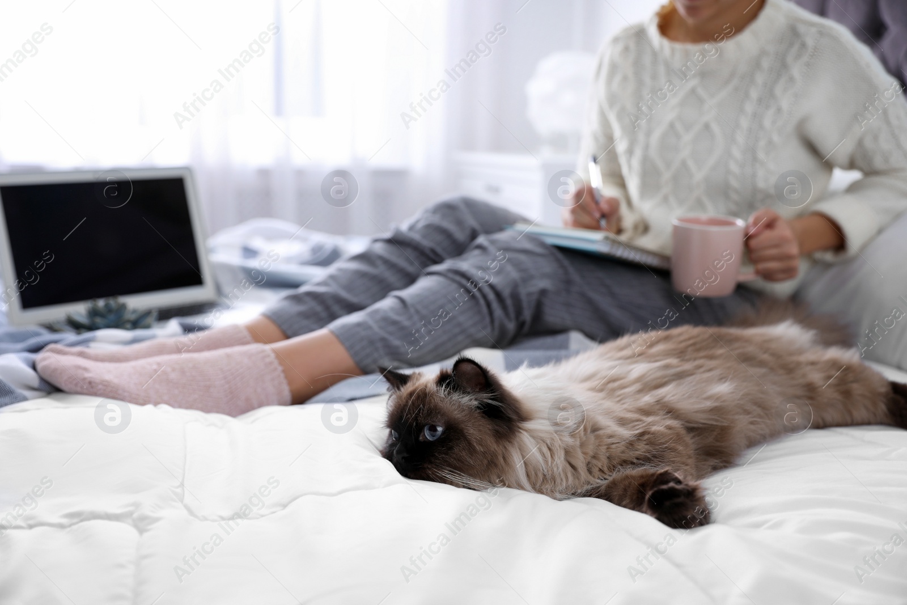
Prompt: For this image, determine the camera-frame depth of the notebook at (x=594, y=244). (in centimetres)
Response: The camera is 92.2 cm from the notebook at (x=594, y=244).

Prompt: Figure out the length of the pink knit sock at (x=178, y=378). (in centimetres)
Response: It's 23.7 cm long.

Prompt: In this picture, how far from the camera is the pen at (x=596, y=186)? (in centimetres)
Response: Maybe 113.0 cm.

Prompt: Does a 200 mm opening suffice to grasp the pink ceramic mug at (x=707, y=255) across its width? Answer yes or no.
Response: yes

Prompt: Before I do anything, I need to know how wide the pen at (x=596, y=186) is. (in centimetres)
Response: That'd be about 1.1 cm.

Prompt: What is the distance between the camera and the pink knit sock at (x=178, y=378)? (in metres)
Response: That's 0.791 m.

